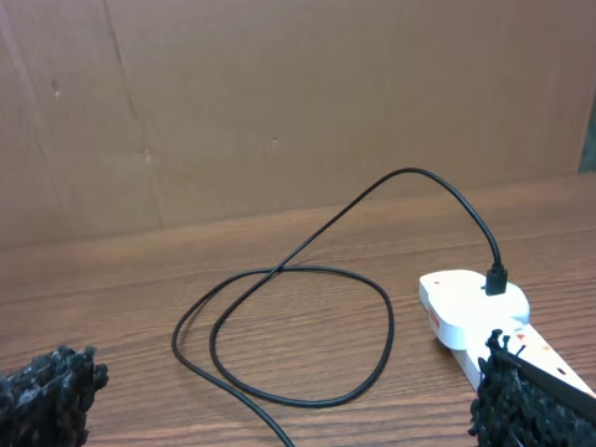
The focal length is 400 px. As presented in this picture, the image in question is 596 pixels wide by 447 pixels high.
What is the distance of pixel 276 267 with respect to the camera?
47.9cm

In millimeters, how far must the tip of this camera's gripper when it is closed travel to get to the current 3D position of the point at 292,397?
240

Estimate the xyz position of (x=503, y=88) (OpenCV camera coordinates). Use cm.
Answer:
(29.7, -19.5, 58.4)

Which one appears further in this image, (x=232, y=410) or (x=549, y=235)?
(x=549, y=235)

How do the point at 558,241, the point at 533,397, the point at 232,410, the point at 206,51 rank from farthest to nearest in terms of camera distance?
1. the point at 206,51
2. the point at 558,241
3. the point at 232,410
4. the point at 533,397

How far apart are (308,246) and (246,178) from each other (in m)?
0.164

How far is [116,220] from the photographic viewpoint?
63.2 cm

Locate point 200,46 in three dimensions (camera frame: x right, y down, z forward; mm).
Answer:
(-131, -238, 537)

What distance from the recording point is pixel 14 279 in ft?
1.761

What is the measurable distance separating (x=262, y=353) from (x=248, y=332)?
1.35 inches

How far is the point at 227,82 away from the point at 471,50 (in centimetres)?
34.0

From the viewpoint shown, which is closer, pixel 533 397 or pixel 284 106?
pixel 533 397

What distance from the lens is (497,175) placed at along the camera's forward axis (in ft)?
2.104

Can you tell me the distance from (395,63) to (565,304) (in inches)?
14.51

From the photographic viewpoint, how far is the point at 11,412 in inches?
2.62

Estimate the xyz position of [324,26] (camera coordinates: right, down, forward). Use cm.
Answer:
(3.6, -26.3, 53.6)

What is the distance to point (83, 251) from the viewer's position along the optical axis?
59.2cm

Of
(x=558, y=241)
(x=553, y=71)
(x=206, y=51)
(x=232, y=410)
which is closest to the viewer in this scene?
(x=232, y=410)

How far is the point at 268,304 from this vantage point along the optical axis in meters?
0.424

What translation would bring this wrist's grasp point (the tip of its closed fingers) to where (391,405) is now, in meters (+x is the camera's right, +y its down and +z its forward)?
(0.071, 0.099, 0.203)

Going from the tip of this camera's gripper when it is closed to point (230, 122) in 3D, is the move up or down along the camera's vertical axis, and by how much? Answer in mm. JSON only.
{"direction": "up", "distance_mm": 181}

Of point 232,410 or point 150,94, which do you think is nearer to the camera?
point 232,410

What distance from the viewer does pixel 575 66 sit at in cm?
57.6

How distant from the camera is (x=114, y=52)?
0.533 meters

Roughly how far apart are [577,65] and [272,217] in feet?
1.608

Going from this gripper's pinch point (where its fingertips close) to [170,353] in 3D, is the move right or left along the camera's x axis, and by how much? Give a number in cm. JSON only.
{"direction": "left", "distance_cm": 11.6}

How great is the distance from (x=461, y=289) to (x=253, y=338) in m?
0.189
